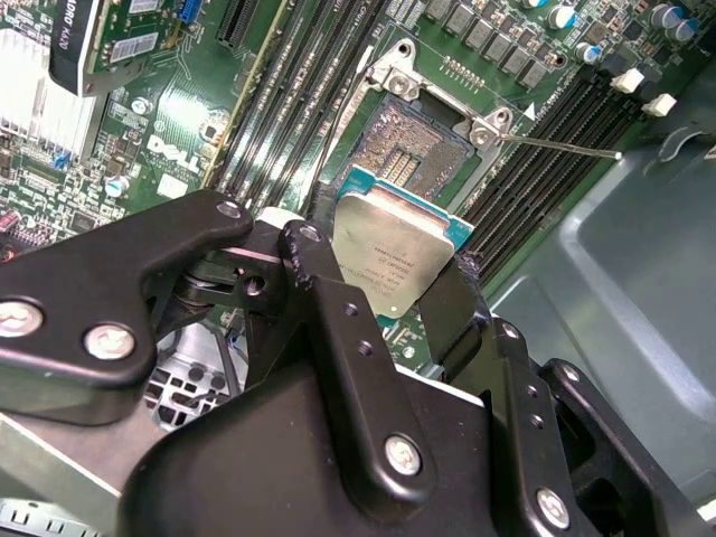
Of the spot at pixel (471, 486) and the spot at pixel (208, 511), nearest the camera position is the spot at pixel (208, 511).
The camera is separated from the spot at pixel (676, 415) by 5.7 inches.
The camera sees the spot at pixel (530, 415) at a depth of 3.4 inches.
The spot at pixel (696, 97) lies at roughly 7.7 inches from the camera.
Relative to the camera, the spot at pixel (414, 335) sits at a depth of 11.1 inches.
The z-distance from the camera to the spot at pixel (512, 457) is 2.9 inches.
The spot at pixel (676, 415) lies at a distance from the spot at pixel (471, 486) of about 4.4 inches.
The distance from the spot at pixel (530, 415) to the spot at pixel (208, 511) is 2.5 inches.
